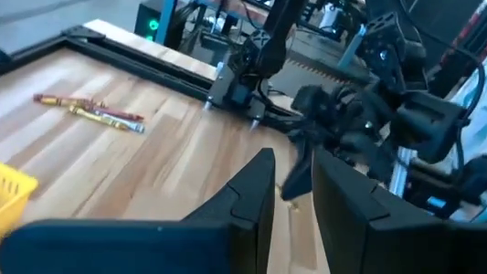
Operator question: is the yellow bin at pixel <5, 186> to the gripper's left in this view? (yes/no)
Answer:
yes
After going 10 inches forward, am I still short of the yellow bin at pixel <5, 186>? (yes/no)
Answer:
no
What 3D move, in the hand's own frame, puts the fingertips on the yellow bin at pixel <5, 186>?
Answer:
10.8 inches left, then 4.5 inches down, then 6.0 inches forward
